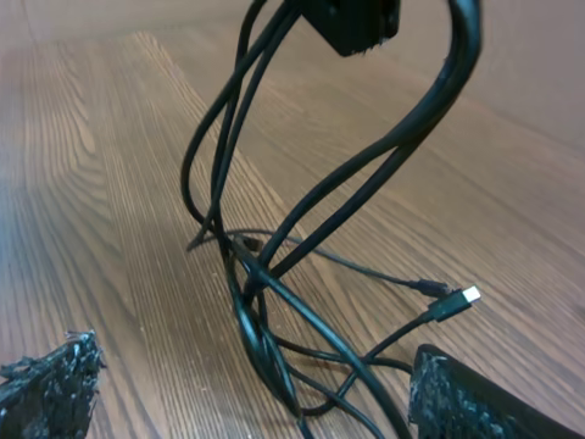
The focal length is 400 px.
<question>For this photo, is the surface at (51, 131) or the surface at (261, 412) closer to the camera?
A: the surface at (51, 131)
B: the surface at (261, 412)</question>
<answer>B</answer>
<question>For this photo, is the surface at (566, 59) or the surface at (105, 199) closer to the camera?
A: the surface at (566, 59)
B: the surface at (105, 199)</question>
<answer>B</answer>
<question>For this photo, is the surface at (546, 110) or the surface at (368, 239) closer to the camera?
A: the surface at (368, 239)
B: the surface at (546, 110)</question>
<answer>A</answer>
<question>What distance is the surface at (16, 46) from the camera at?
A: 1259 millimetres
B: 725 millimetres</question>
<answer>B</answer>
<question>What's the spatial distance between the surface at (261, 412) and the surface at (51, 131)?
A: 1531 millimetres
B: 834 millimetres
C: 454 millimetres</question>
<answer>C</answer>
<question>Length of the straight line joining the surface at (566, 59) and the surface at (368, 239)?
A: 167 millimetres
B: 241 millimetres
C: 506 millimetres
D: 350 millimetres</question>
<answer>D</answer>
